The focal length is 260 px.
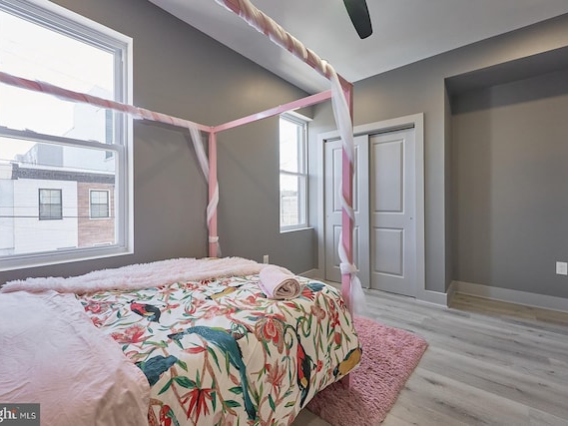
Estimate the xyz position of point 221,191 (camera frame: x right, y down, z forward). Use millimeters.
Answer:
(-636, -225, 2680)

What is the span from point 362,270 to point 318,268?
25.9 inches

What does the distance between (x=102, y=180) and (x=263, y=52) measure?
202 centimetres

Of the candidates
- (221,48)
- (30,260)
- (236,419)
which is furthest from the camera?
(221,48)

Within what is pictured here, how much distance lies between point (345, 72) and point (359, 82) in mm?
299

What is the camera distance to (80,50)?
1.96 meters

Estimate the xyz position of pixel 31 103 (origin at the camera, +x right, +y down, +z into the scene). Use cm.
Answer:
(-164, -72, 175)

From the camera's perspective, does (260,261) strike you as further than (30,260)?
Yes

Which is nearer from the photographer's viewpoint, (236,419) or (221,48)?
(236,419)

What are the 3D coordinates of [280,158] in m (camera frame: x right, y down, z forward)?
(-0.05, -0.71, 3.39)

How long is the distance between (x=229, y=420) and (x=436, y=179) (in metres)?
2.91

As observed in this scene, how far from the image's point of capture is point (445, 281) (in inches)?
110

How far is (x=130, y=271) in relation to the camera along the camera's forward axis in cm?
173

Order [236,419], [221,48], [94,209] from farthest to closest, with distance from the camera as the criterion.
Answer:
1. [221,48]
2. [94,209]
3. [236,419]

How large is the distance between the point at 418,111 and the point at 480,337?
234 cm

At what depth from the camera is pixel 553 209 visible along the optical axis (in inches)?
103

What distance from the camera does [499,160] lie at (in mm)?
2883

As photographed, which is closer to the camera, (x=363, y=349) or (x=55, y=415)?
(x=55, y=415)

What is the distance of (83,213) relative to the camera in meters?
1.95

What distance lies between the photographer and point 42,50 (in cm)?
180

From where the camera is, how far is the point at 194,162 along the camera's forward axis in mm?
2455

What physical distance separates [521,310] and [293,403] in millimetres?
2806

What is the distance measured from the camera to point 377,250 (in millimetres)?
3344
